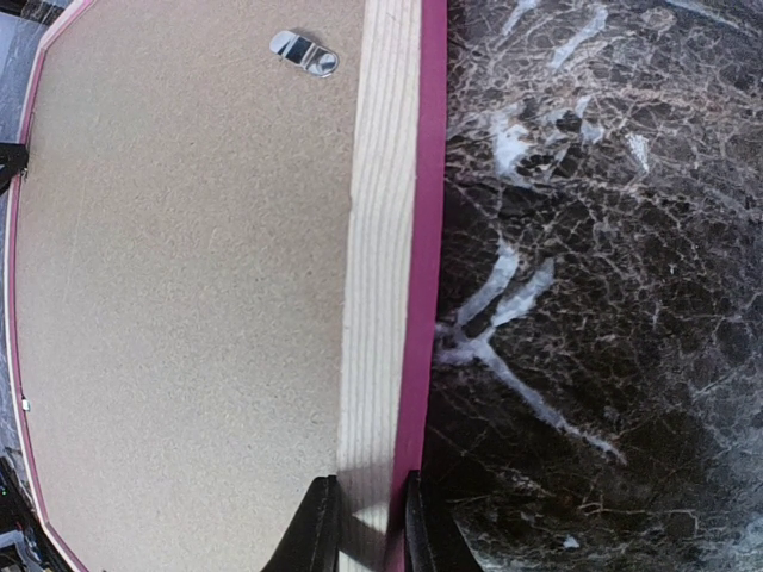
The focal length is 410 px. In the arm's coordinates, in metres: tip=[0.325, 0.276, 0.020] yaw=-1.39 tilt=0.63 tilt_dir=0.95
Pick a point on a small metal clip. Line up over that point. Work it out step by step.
Small metal clip: at (301, 50)
Spot straight below the gripper: (372, 493)
Offset right in the picture ≈ -0.026 m
Offset up in the picture ≈ 0.125 m
Picture right, in the arm's axes = (cos(yaw), sin(yaw)) = (cos(-1.39), sin(-1.39)) = (0.180, -0.984)
Picture up, in the arm's axes = (-sin(yaw), cos(yaw)) = (0.984, 0.180)
Move = offset right × picture right + offset up × picture up = -0.026 × (0.180, -0.984) + 0.125 × (0.984, 0.180) = (0.118, 0.048) m
New position = tip + move = (0.325, 0.276) + (0.118, 0.048) = (0.443, 0.324) m
Distance to move = √(0.118² + 0.048²) = 0.127 m
Lined up before moving (within 0.02 m)? 0.127 ≥ 0.02, so no
